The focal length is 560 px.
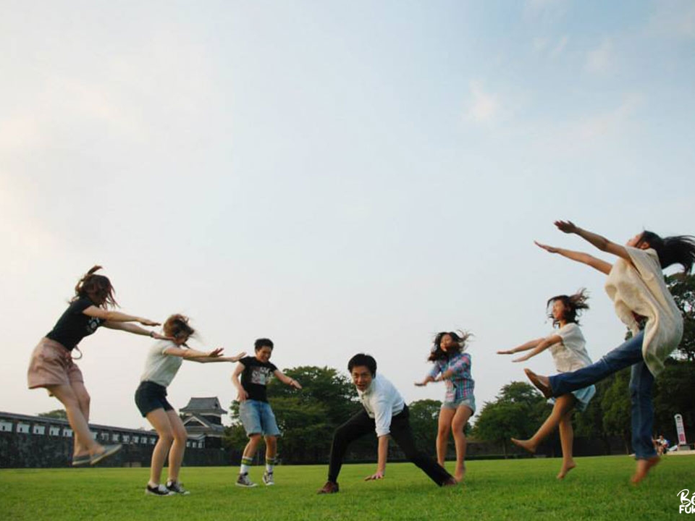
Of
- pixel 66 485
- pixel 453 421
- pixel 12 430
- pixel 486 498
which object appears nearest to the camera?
pixel 486 498

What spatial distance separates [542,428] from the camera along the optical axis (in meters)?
5.88

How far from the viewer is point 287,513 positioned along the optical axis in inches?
183

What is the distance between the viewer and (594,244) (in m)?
5.05

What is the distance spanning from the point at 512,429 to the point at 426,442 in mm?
12193

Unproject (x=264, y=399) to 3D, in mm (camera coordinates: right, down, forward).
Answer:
(-1423, 2378, 9561)

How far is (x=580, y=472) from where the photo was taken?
8.65 meters

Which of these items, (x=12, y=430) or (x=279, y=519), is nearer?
(x=279, y=519)

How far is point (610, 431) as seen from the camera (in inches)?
2086

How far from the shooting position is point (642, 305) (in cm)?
515

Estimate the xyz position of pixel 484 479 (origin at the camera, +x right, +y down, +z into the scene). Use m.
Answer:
(1.93, 3.09, 7.89)

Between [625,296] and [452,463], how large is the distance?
1750 centimetres

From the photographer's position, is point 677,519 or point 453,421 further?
point 453,421

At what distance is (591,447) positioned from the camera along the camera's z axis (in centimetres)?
7127

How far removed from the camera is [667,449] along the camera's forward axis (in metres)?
38.2

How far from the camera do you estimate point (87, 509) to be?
558 centimetres

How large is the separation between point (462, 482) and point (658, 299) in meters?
3.46

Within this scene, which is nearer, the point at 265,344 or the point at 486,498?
the point at 486,498

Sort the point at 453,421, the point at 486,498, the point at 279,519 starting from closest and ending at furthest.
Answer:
the point at 279,519 < the point at 486,498 < the point at 453,421

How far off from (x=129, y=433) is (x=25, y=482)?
41.0 meters

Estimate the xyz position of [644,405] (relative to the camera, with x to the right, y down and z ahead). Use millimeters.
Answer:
(2746, 1343, 5179)

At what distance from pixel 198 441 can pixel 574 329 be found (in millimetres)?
66781

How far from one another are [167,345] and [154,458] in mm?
1397
